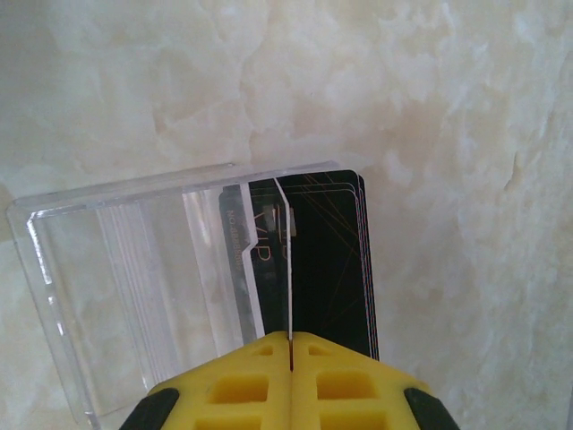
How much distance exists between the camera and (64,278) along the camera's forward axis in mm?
151

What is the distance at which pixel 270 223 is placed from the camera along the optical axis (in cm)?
12.1

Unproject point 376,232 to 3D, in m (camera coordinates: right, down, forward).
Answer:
(0.054, 0.008, 0.212)

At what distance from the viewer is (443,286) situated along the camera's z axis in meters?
0.241

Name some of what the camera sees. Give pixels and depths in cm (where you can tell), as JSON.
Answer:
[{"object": "thin card", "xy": [281, 260], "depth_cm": 12.1}, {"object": "clear stand", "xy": [133, 296]}]

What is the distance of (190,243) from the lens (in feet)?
0.556

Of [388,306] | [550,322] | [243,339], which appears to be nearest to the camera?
[243,339]

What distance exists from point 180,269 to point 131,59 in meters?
0.096

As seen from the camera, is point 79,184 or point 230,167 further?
point 230,167

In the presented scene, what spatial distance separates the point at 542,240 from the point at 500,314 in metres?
0.068

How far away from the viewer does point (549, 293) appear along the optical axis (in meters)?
0.291

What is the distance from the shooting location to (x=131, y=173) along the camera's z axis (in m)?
0.155

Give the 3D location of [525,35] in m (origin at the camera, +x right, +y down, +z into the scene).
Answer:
(0.163, -0.125, 0.237)

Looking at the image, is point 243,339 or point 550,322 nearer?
point 243,339

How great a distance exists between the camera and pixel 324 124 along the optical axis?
188 millimetres

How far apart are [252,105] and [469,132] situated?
148mm

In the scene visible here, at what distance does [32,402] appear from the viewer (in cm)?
15.4

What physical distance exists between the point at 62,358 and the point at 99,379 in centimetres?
1.9
